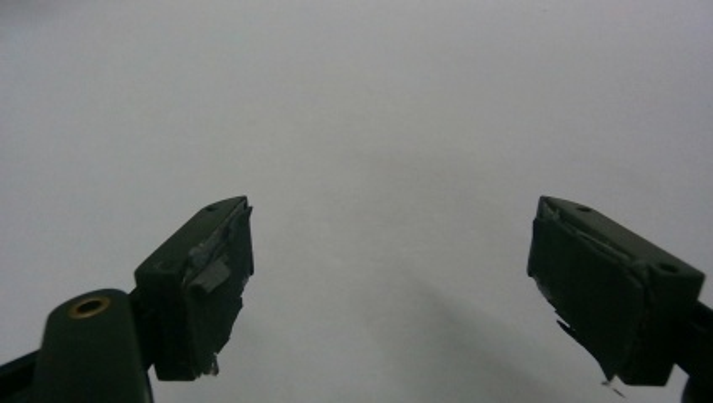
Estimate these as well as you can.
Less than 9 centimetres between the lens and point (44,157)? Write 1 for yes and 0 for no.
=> 0
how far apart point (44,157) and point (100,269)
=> 9.2 centimetres
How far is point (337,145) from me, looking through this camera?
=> 18.4 centimetres
